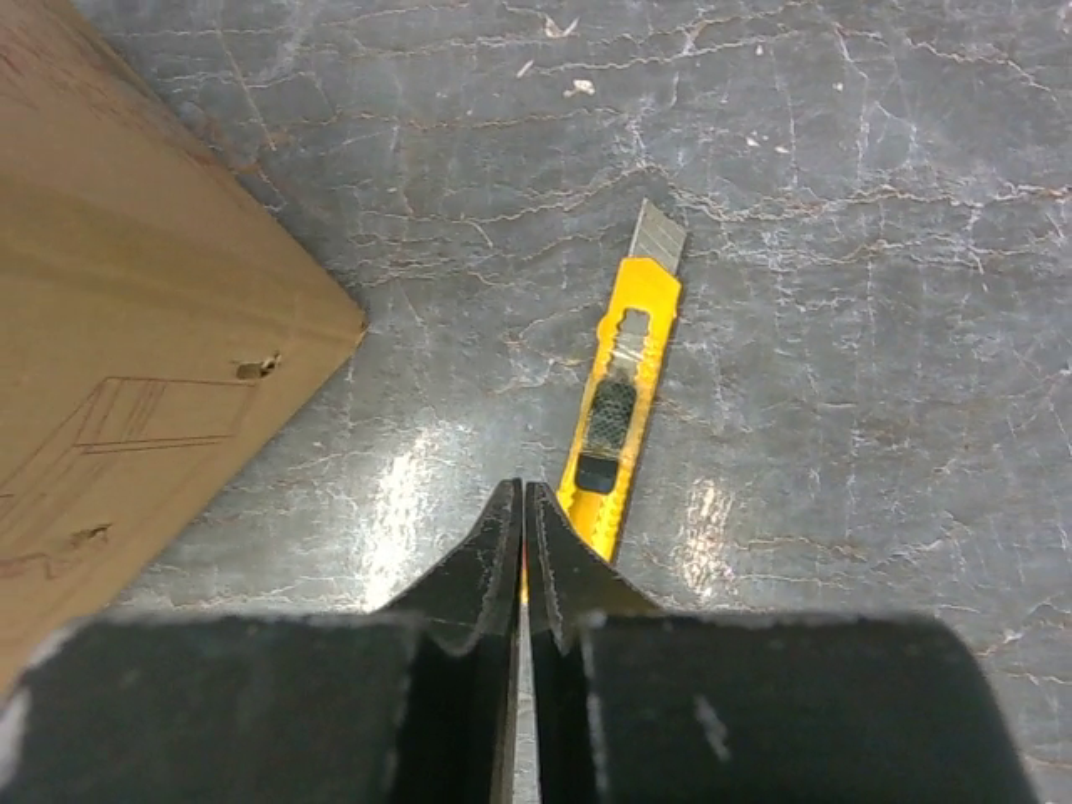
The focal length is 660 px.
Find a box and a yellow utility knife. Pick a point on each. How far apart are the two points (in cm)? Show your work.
Box: at (170, 325), depth ≈ 14.0 cm
Yellow utility knife: at (639, 322), depth ≈ 23.3 cm
Offset in the image plane ≈ 11.7 cm
Depth offset = 23.3 − 14.0 = 9.3 cm
Distance = √(offset in the image plane² + depth offset²) = √(11.7² + 9.3²) = 14.9 cm
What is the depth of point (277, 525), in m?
0.254
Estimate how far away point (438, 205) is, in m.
0.247
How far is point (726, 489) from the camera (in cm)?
23.1
